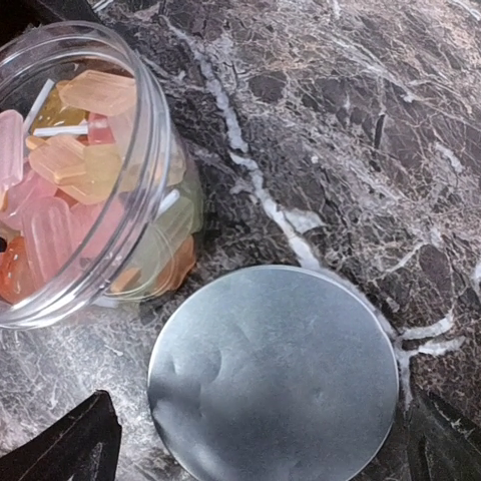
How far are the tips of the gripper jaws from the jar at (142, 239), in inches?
About 2.4in from the jar at (142, 239).
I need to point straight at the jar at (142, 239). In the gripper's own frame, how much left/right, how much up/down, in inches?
Move 1.1in left and 2.1in up.
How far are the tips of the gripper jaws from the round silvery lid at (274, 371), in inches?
About 0.6in from the round silvery lid at (274, 371).
